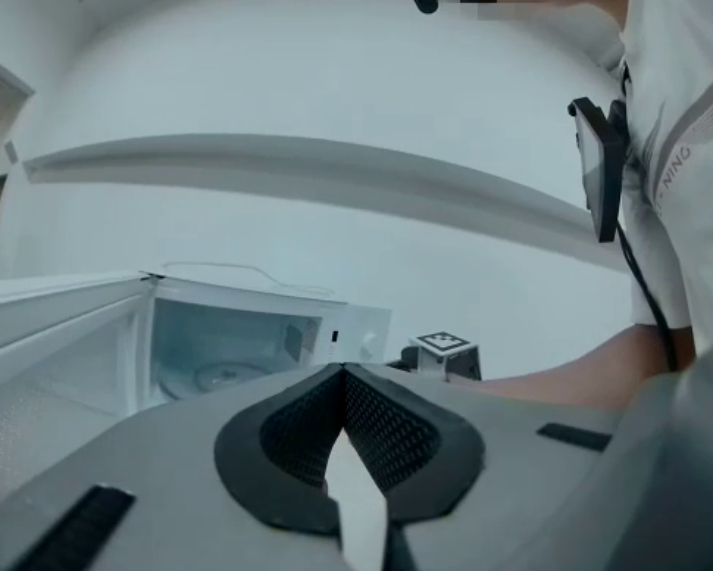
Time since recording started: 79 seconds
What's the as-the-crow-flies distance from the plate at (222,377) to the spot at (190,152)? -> 91.6 centimeters.
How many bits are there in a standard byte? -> Eight bits
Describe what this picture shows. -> A gripper camera view shows a white microwave on the left against a pale wall, with a person in a white top reaching in from the right.
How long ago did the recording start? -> The recording started 79 seconds ago.
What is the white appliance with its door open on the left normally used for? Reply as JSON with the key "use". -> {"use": "heating food"}
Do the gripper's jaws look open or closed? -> Closed at the tips
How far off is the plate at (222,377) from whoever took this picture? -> 43.2 centimeters.
